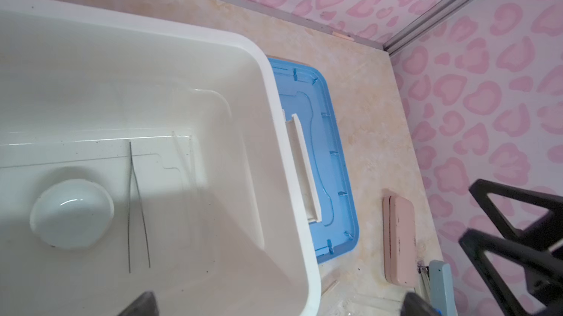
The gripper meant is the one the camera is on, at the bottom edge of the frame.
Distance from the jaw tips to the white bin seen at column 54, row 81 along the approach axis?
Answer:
5.7 inches
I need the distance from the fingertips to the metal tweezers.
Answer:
10.8 inches
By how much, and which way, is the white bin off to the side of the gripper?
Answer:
left 6.8 inches
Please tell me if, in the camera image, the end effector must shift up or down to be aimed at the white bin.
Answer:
up
